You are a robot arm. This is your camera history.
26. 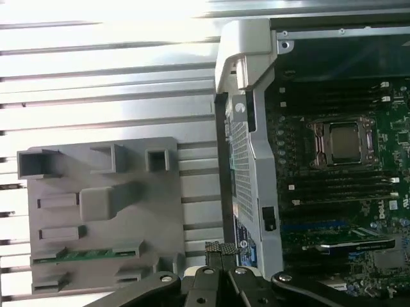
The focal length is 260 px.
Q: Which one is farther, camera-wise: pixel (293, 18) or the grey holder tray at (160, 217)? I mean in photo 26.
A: The grey holder tray at (160, 217) is farther.
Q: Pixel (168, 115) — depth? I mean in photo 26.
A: That's 37.6 centimetres.
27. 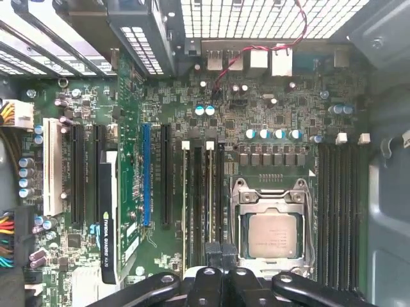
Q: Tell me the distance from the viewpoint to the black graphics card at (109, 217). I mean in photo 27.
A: It's about 16.5 centimetres away.
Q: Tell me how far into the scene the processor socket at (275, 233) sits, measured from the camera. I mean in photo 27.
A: Somewhere near 22.8 centimetres.
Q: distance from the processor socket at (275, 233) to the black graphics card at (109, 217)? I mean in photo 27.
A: Just about 14.4 centimetres.
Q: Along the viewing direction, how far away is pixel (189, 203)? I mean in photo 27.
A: Its depth is about 23.1 centimetres.
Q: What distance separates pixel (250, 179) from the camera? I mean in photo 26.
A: 23.0 centimetres, roughly.
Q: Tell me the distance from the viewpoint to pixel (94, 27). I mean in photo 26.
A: Estimated at 37.8 centimetres.
